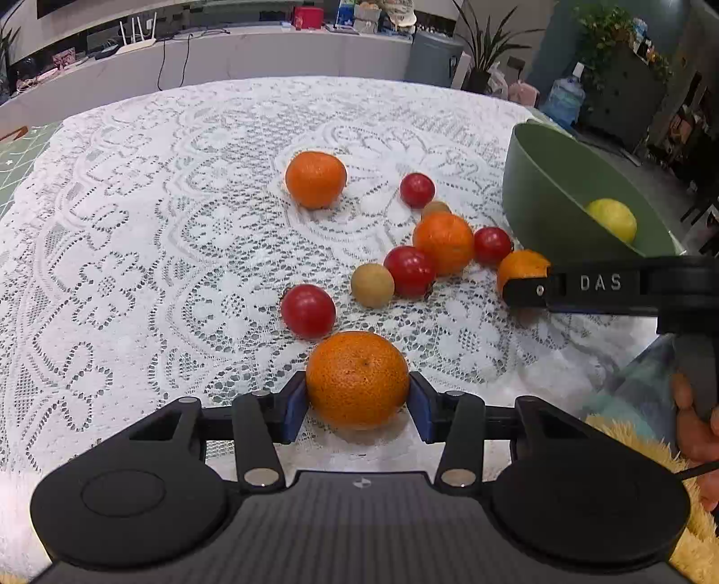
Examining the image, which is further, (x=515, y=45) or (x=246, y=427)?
(x=515, y=45)

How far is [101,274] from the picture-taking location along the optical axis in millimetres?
186

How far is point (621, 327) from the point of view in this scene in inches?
9.63

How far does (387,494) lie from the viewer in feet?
0.184

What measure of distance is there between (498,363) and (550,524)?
169 mm

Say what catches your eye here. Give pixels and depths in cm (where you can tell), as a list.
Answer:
- white lace tablecloth [135,251]
- mandarin [358,380]: 12.7 cm

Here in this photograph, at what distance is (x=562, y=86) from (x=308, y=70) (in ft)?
5.954

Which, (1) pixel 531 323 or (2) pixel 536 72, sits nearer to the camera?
(1) pixel 531 323

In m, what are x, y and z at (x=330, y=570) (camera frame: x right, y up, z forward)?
(-0.005, -0.040, 0.038)

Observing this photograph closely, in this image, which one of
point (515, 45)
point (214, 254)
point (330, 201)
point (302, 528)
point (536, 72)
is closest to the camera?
point (302, 528)

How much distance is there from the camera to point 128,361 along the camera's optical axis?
0.158 m

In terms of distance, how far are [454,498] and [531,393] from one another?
16.7cm

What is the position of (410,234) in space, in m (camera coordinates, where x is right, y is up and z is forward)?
(0.039, 0.051, 0.257)

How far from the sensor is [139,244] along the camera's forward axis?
0.680ft

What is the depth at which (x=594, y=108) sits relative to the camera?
6.255 ft

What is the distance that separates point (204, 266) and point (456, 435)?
0.191 m

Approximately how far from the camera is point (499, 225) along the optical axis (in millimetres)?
288

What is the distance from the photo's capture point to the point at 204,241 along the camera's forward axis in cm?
21.9
